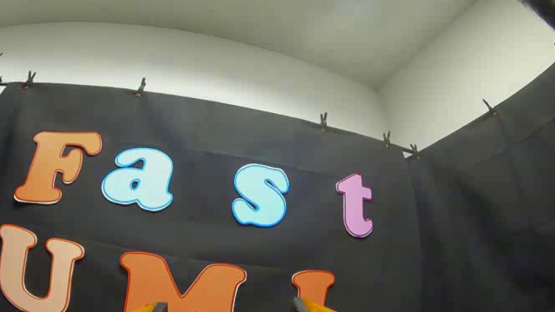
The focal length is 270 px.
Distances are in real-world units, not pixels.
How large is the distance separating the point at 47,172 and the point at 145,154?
0.979ft

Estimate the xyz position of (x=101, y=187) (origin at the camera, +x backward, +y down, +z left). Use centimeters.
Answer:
(-56.4, 8.4, 44.9)

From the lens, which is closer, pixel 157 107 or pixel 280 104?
pixel 157 107

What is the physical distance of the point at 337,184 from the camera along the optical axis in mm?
832

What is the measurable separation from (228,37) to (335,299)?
7.024ft

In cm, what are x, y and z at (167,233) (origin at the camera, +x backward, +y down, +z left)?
(-56.7, 21.1, 26.2)

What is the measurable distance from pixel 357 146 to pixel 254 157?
43.1 centimetres

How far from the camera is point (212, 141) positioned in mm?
769

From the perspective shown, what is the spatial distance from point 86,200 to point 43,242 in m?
0.18

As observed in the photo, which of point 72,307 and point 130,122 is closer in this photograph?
point 72,307

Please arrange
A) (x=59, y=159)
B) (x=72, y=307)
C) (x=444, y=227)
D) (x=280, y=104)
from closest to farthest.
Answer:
(x=72, y=307) → (x=59, y=159) → (x=444, y=227) → (x=280, y=104)

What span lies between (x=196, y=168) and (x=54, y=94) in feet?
2.04

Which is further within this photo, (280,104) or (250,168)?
(280,104)

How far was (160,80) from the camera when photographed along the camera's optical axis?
4.998ft

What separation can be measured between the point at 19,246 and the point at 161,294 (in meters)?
0.42

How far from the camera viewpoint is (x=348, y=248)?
710mm

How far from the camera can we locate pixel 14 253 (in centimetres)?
37.0

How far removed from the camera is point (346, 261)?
68.1cm

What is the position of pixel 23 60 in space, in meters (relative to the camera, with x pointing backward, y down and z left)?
(-1.187, -0.961, 1.857)

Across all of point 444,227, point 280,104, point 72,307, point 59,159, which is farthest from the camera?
point 280,104

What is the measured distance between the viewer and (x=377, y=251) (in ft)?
2.42

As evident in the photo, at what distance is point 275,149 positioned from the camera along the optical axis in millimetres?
838

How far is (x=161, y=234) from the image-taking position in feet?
1.84
